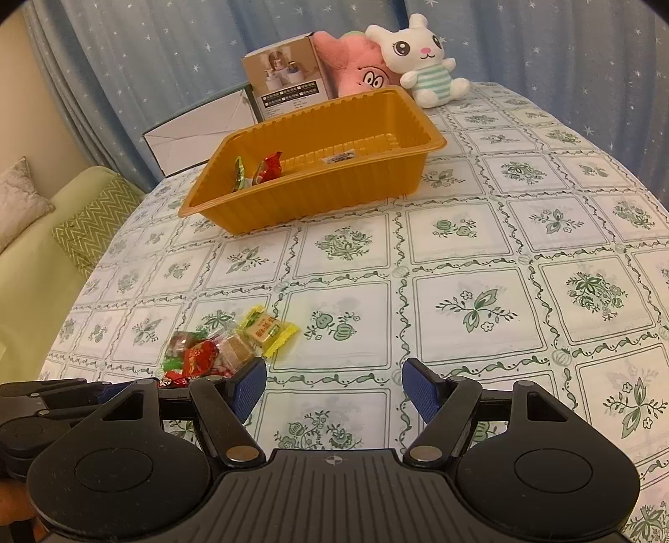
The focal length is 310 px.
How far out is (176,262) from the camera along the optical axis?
13.75 inches

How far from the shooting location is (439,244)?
0.806 ft

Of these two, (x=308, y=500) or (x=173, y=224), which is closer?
(x=308, y=500)

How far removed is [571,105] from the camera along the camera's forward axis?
0.523 metres

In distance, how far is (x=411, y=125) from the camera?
12.10 inches

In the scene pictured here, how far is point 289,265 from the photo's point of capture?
0.923 ft

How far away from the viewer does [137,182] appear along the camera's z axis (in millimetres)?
1243

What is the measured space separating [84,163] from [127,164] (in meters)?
0.359

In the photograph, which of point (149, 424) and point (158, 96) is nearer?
point (149, 424)

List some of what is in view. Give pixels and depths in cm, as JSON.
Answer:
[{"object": "pink plush toy", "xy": [356, 71], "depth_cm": 46.3}, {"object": "cardboard box", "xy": [289, 82], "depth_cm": 47.8}, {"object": "white plush rabbit", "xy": [422, 59], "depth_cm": 40.4}]

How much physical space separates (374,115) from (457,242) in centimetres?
25.6

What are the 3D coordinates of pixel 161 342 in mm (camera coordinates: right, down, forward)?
(-163, 50, 262)

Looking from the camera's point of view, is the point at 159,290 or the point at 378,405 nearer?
the point at 378,405

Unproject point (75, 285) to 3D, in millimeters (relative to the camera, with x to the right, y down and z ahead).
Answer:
(-1083, -15, 986)

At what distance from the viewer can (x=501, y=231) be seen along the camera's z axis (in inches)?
9.28

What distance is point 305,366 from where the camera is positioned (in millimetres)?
206

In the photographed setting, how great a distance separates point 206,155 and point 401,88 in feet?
1.394

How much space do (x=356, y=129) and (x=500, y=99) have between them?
0.313 m
